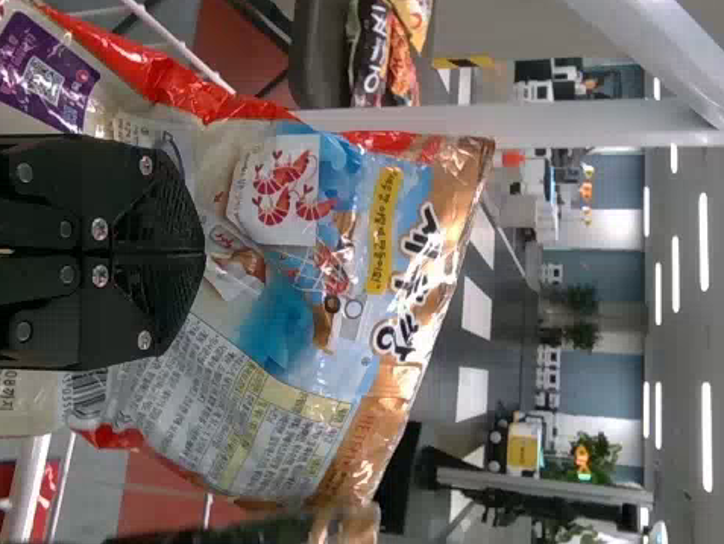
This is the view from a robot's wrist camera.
Q1. Going by depth from the camera, is the surface at x=577, y=29 the nearer one relative to the surface at x=304, y=526? Answer yes or no.
A1. no

Q2. Going by depth from the camera, is the surface at x=679, y=117 the nearer one relative to the surface at x=513, y=52? Answer yes or no.
A2. yes

Q3. Going by depth from the camera, is the surface at x=484, y=56 the nearer one relative to the surface at x=424, y=5? Answer yes or no.
A3. no

Q4. How far are the surface at x=424, y=5 and the surface at x=513, y=52 from each other? In feet, please.
A4. 2.7

Q5. What distance is there between the surface at x=484, y=56 and the surface at x=577, y=29? In feet, please.
A5. 1.1

Q6. Find out if the surface at x=566, y=49 is farther than 3ft from the camera
Answer yes or no.
A6. yes

